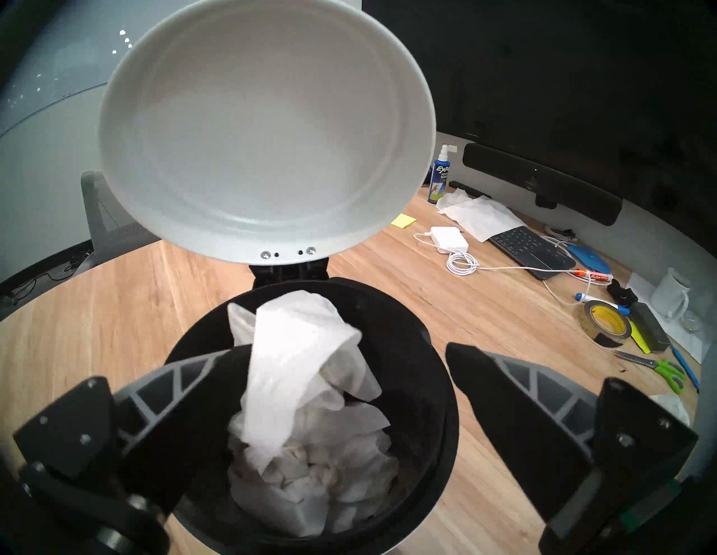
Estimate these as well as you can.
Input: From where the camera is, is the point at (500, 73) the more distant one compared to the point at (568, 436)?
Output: Yes.
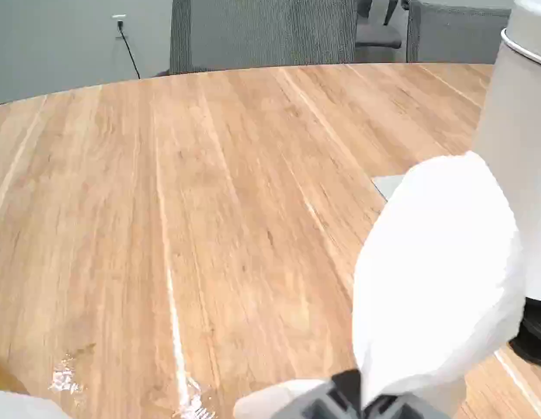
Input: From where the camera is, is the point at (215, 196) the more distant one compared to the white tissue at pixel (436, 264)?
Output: Yes.
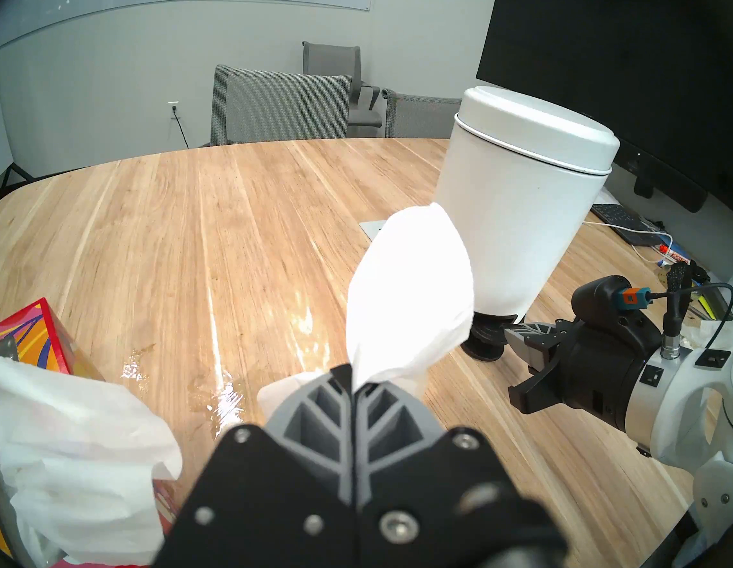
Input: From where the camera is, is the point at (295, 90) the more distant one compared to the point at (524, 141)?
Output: Yes.
